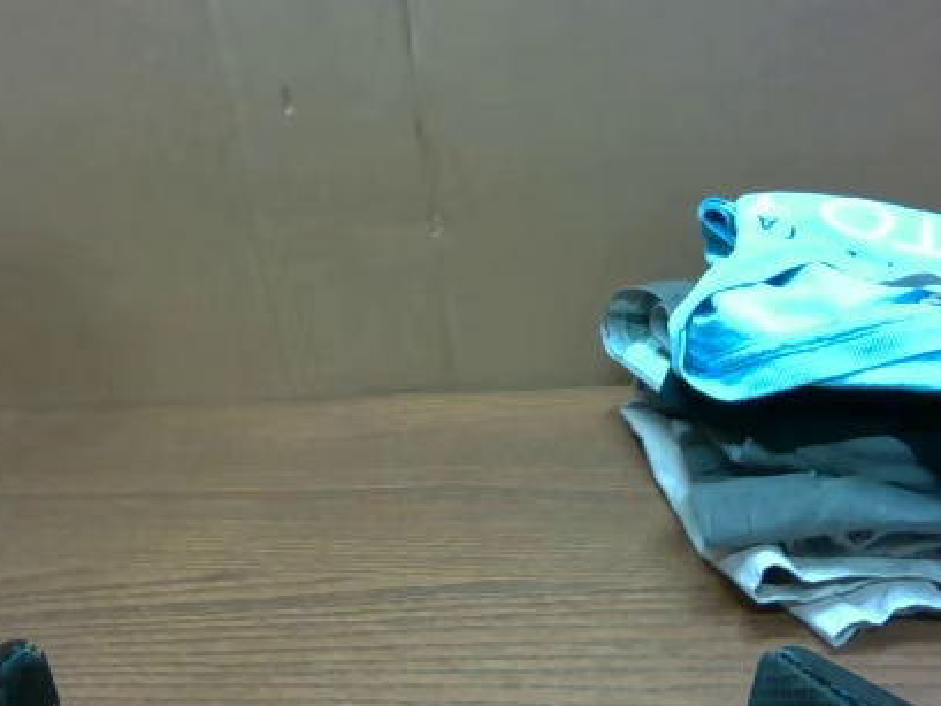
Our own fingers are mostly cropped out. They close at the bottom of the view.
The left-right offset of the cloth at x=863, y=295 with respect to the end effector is 19.9 centimeters right.
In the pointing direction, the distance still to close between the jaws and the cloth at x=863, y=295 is 24.3 centimeters.
